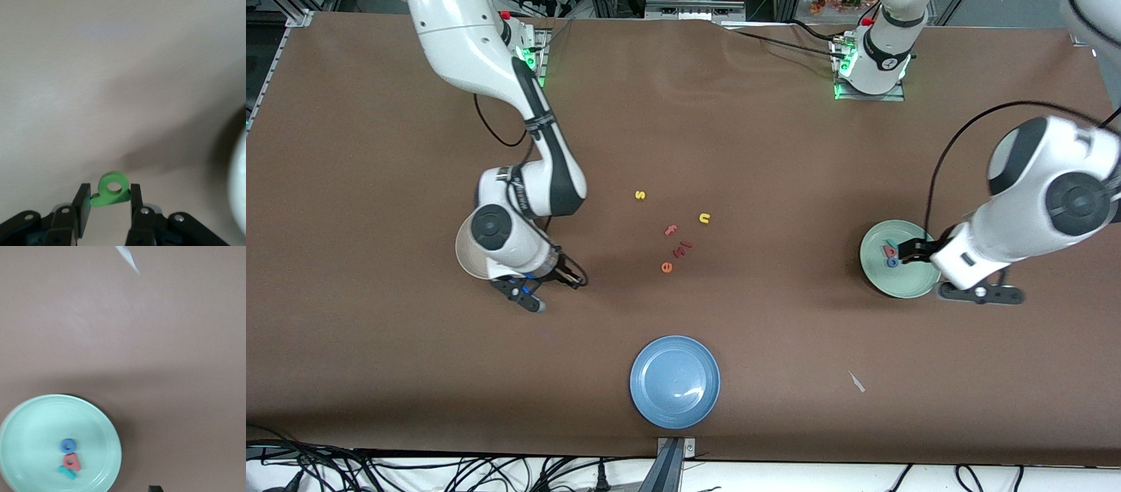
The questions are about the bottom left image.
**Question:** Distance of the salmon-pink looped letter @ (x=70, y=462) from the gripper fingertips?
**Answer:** 26.9 centimeters

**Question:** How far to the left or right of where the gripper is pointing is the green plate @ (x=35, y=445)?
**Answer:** 8.2 centimeters left

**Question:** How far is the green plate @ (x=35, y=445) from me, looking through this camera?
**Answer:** 42.5 centimeters

